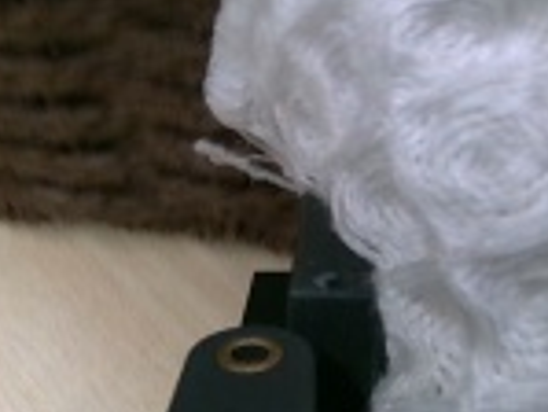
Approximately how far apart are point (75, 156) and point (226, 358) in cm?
6.3

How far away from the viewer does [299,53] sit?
6.8 centimetres

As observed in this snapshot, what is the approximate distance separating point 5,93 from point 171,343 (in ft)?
0.180

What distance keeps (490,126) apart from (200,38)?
0.033 m

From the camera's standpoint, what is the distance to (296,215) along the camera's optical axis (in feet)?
0.415

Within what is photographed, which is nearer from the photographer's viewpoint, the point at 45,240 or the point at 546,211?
the point at 546,211

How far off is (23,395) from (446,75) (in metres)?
0.108

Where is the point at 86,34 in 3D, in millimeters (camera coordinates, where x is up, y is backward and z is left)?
(21, -100, 23)

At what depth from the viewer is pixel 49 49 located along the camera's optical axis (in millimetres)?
104

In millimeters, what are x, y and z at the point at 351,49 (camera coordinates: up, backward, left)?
(13, -65, -6)

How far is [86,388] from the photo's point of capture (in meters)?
0.144

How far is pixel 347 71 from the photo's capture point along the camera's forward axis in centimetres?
6.6

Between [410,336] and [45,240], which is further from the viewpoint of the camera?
[45,240]

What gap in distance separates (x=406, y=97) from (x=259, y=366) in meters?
0.027

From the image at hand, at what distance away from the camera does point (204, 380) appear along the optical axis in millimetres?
70

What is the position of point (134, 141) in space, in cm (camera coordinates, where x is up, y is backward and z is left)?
(1.0, -12.1, 2.0)

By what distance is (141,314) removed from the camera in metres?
0.149

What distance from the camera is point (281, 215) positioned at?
0.422 ft

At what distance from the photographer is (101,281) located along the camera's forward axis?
0.497 feet
